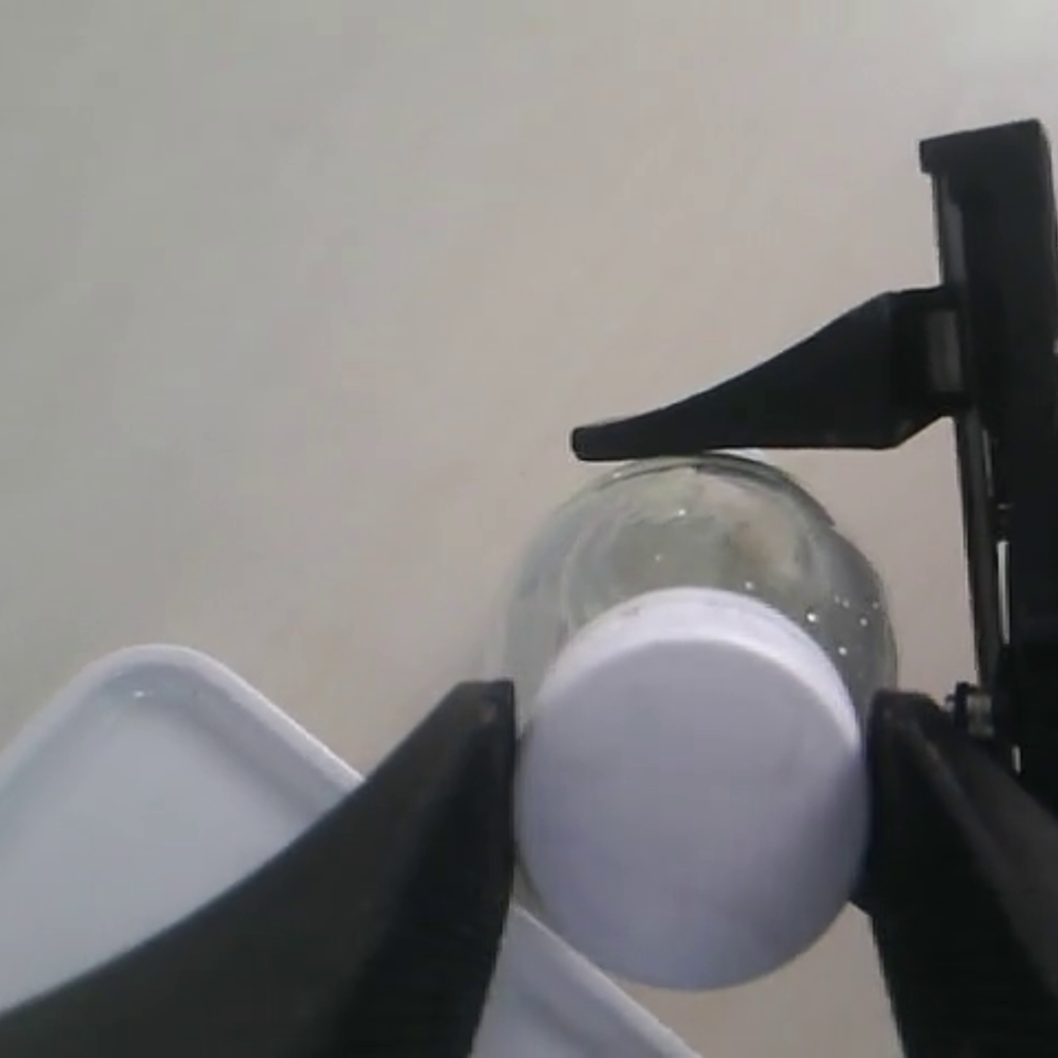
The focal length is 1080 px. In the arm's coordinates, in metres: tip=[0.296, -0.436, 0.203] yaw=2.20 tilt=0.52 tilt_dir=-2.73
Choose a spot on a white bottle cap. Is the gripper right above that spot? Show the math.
White bottle cap: pixel (691, 765)
Where the gripper would land: (607, 690)
Gap right in the image ≈ -0.004 m
Gap up in the image ≈ 0.003 m
Image right, in the arm's axes = (cos(yaw), sin(yaw)) = (cos(2.20), sin(2.20)) = (-0.589, 0.808)
Image up, in the arm's axes = (-sin(yaw), cos(yaw)) = (-0.808, -0.589)
Move = gap right × image right + gap up × image up = -0.004 × (-0.589, 0.808) + 0.003 × (-0.808, -0.589) = (0.000, -0.005) m
New position = tip + move = (0.296, -0.436) + (0.000, -0.005) = (0.296, -0.441) m
Distance to move = √(0.000² + (-0.005)²) = 0.005 m
Lined up (within 0.02 m)? 0.005 < 0.02, so yes
